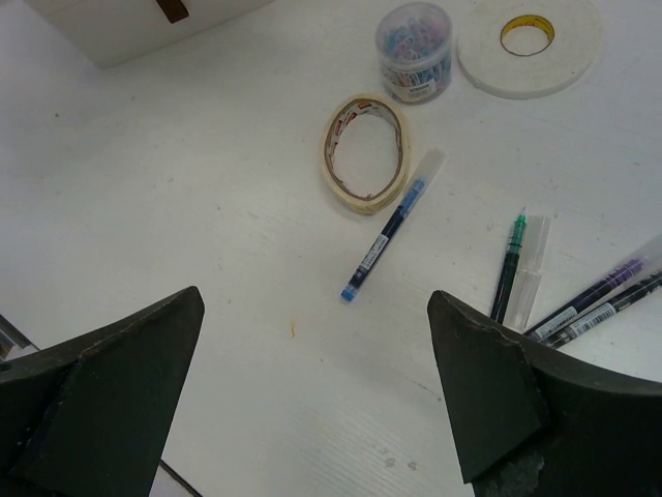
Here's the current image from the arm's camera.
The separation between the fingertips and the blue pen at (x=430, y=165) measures 22.2 cm.
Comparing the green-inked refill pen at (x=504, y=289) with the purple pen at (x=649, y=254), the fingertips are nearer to the green-inked refill pen.
